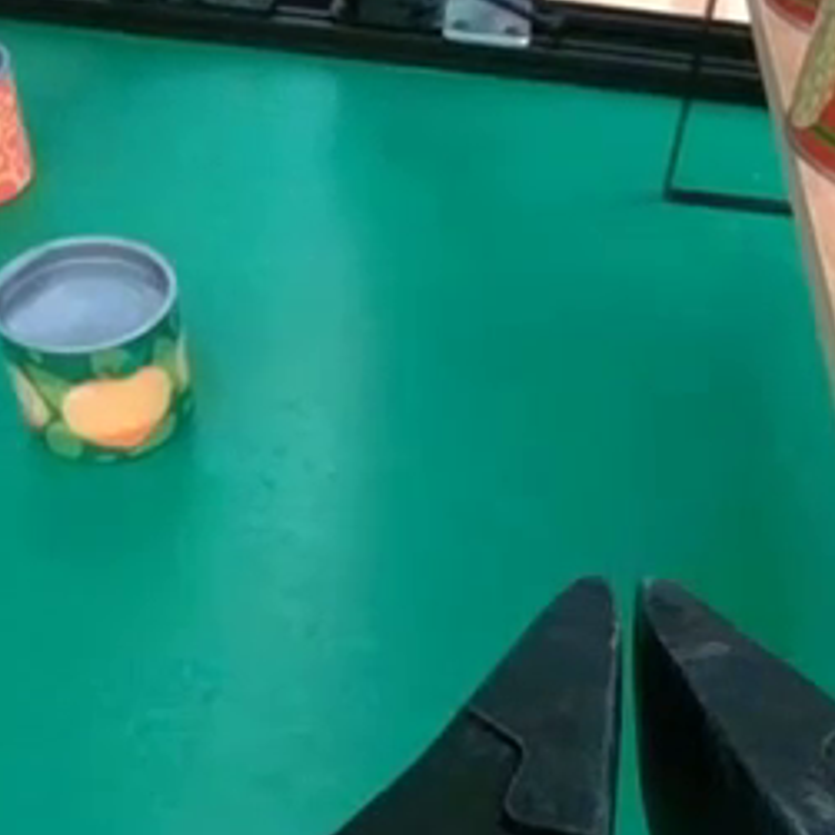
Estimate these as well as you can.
> Check whether the green-labelled can near 88,294 measures more than 4 cm from side to side. Write 1 for yes and 0 for no.
1
> Quick question, how long is the green-labelled can near 88,294?
About 8.4 cm.
